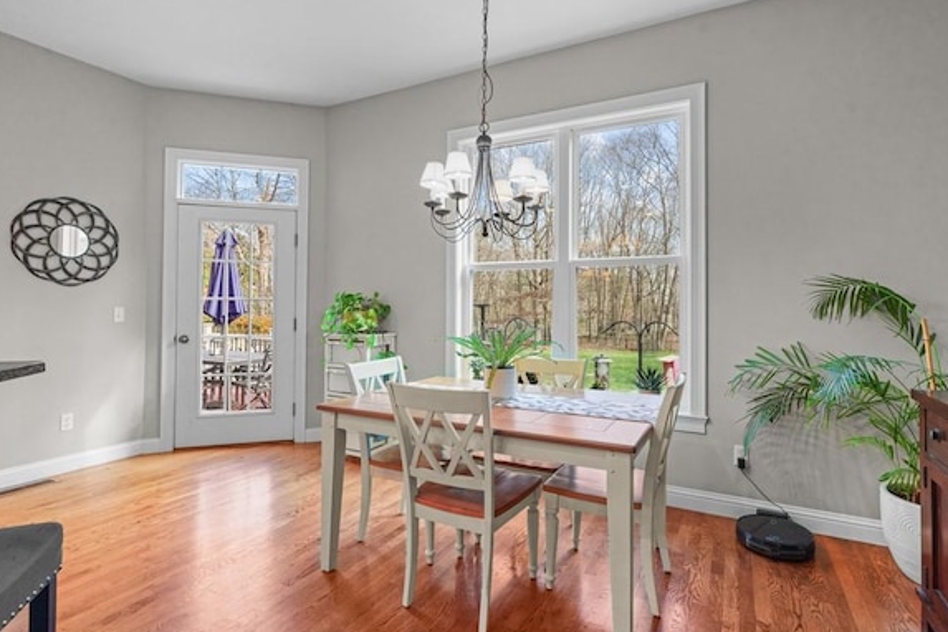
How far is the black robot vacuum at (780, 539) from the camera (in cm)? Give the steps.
Endpoints: (735, 524), (815, 546)
True size ≈ 40.4 cm
Apparent size = √((815 - 735)² + (546 - 524)²) = 83 px
Focal length ≈ 510 px
Depth = focal length · true size / apparent size = 510 · 40.4 / 83 = 248.2 cm
